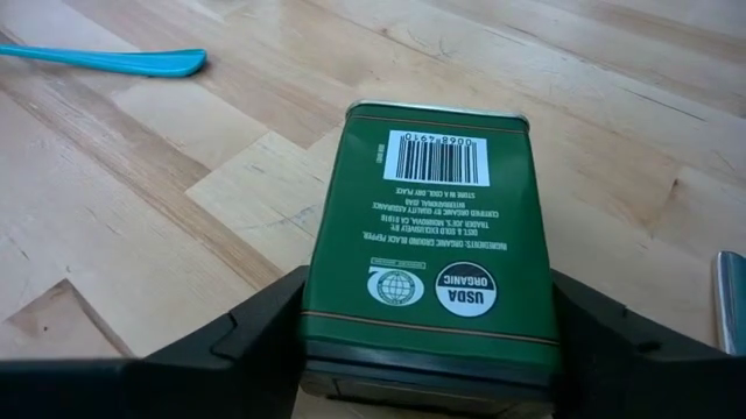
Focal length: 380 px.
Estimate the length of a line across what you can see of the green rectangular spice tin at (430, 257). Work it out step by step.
True span ≈ 5.3 cm
Opposite edges: (316, 246), (550, 270)
Span in the image = sqrt((550 - 316)^2 + (270 - 246)^2) = 235 px
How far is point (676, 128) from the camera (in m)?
0.160
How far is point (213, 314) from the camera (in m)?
0.110
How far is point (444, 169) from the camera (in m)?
0.101
